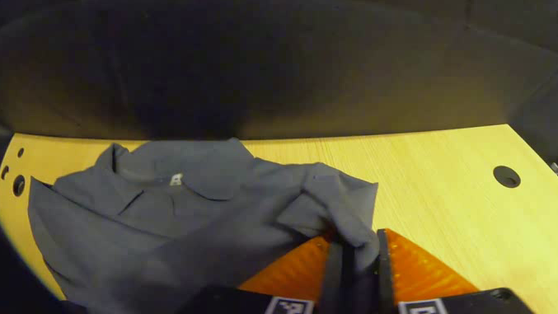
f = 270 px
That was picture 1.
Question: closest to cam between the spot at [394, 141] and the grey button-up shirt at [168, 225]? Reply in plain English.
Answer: The grey button-up shirt at [168, 225] sits closer.

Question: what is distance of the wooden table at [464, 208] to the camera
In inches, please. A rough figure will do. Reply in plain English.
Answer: 11 inches.

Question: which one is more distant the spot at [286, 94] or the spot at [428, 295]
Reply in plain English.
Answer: The spot at [286, 94] is the more distant one.

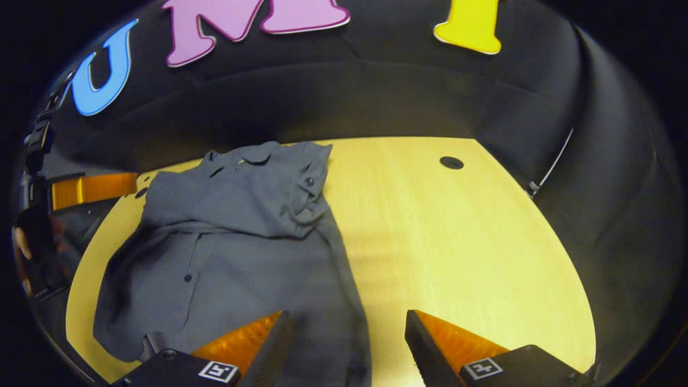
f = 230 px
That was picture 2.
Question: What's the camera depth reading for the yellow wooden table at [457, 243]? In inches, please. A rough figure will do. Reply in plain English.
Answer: I'd estimate 11 inches.

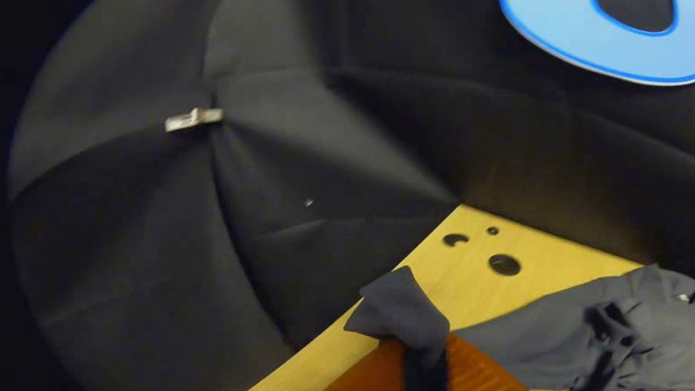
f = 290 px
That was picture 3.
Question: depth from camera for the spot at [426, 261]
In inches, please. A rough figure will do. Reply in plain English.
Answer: Maybe 16 inches.

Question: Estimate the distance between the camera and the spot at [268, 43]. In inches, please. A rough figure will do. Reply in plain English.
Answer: The spot at [268, 43] sits about 18 inches away.

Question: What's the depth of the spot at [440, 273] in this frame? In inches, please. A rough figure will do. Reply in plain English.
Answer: Its depth is about 15 inches.

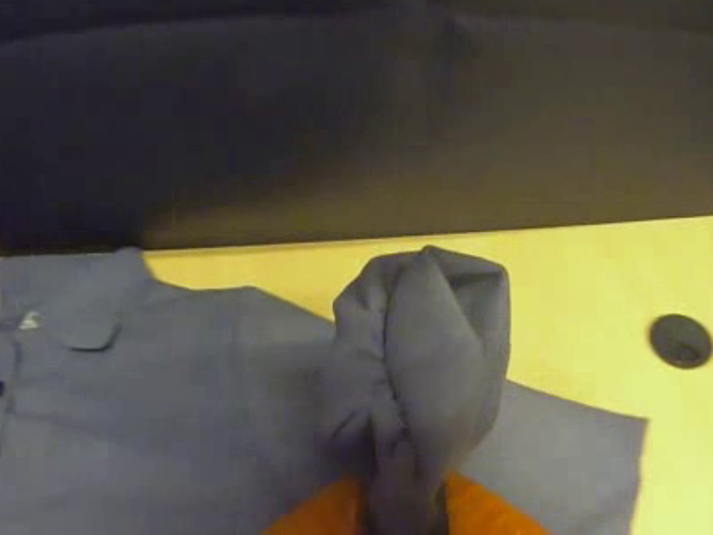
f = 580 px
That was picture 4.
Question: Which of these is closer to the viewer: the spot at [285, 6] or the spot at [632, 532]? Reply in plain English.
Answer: It looks like the spot at [285, 6] is nearer.

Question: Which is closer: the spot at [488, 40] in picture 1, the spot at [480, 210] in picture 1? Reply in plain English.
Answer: The spot at [488, 40] in picture 1 is in front.

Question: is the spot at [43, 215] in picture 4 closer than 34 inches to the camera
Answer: Yes

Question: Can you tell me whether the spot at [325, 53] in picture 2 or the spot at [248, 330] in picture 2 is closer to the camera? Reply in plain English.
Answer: The spot at [248, 330] in picture 2.

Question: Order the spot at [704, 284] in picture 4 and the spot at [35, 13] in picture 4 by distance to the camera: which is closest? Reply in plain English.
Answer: The spot at [35, 13] in picture 4, by the look of it.

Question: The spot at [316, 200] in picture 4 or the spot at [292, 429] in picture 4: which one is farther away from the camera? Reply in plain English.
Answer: The spot at [316, 200] in picture 4 is farther.

